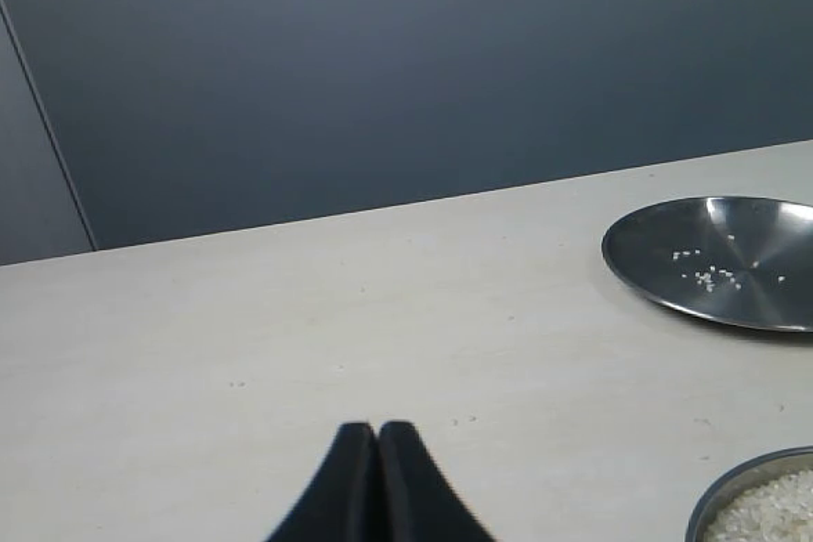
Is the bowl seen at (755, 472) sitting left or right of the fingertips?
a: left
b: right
b
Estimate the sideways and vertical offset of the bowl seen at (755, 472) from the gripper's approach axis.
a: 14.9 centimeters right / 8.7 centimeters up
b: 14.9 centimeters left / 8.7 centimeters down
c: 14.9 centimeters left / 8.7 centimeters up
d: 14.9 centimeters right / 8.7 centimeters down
d
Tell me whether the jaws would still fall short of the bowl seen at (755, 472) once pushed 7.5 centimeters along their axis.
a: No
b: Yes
b
